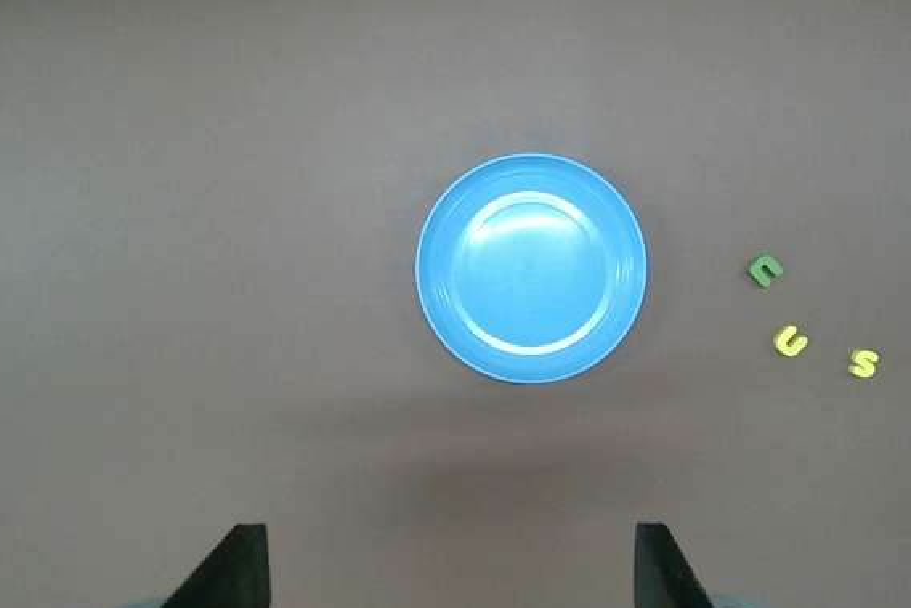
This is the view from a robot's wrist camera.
Operator: Estimate depth: the blue plate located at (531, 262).
Robot: 550 millimeters
Operator: Need the left-right offset of the blue plate wrt the fingertips.
Robot: Right 44 millimeters
